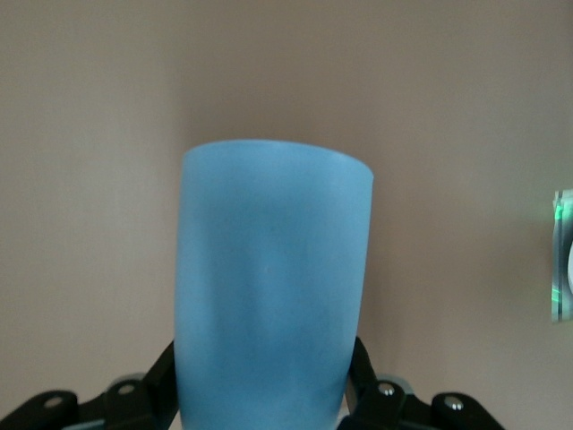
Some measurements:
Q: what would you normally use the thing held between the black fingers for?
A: holding drinks
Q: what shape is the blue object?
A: it's a round, tapered cylinder that gets a bit narrower toward the bottom.
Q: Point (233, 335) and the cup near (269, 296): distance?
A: about 21 millimetres
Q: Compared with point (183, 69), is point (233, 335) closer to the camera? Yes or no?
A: yes
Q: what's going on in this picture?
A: a light blue cup is held between black gripper fingers in front of a plain beige surface, with part of a shiny object with green glints at the right edge.
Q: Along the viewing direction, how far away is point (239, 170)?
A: about 129 millimetres
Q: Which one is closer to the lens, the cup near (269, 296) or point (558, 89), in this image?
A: the cup near (269, 296)
